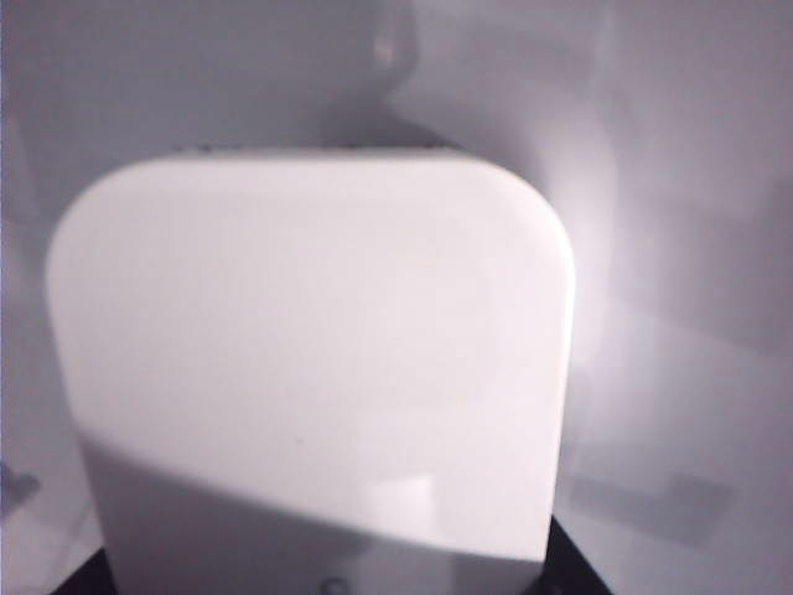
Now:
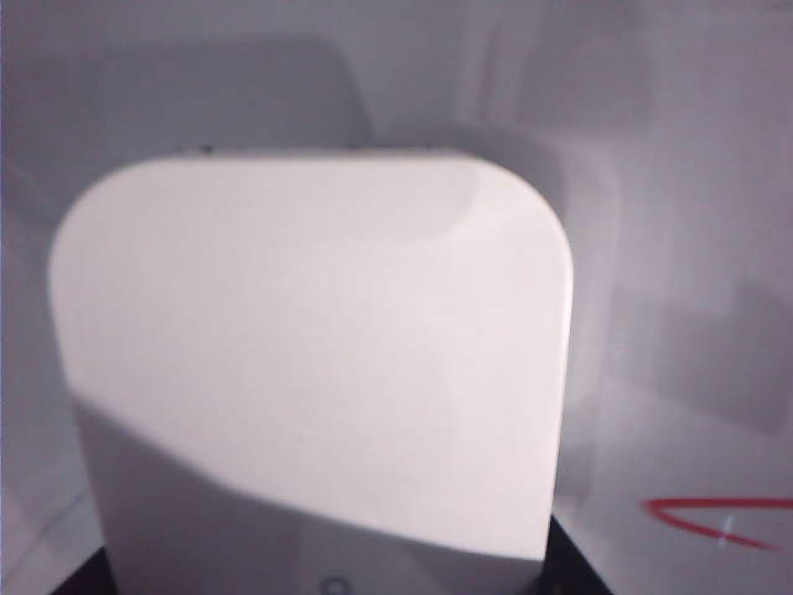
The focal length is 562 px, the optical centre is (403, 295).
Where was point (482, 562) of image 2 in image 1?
moved
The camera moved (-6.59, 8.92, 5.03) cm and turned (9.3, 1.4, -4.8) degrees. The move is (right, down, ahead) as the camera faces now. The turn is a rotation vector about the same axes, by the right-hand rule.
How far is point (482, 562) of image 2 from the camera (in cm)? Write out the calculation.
In image 1: it moved, so can't triangulate
Depth ~ 7.7 cm
